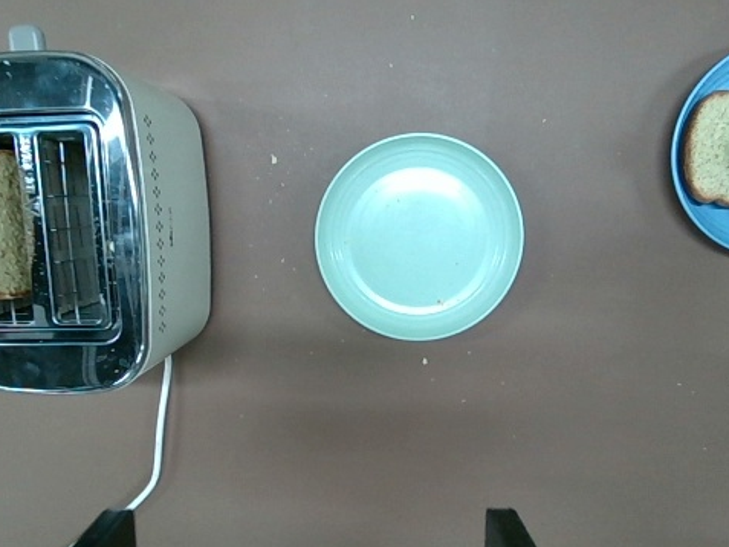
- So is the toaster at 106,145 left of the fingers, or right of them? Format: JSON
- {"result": "left"}
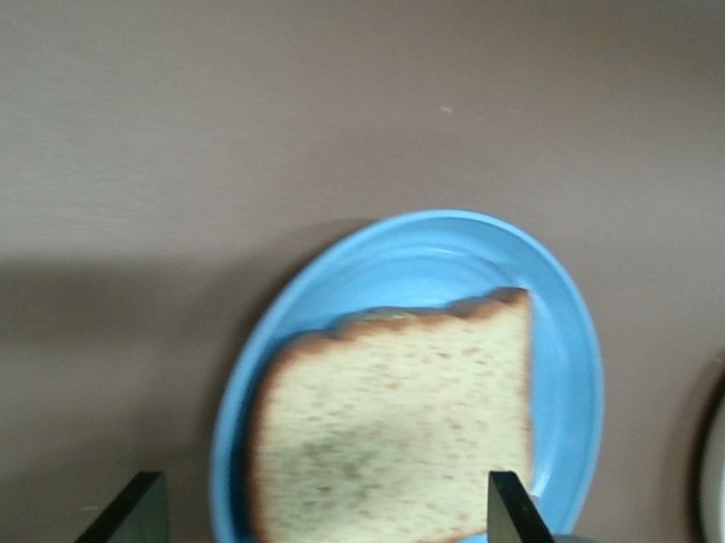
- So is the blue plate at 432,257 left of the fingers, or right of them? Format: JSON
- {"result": "right"}
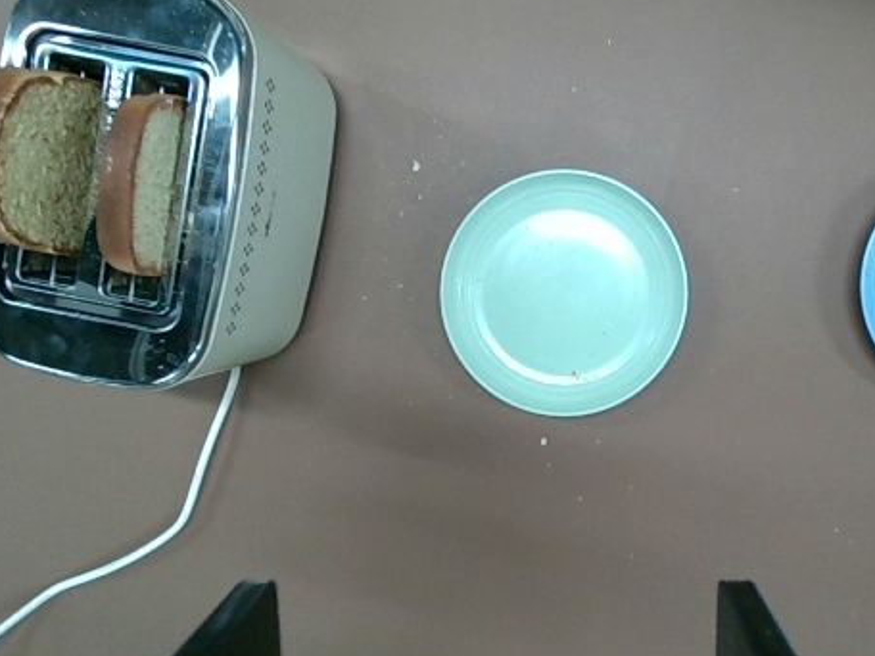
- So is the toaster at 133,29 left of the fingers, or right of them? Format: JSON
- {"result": "left"}
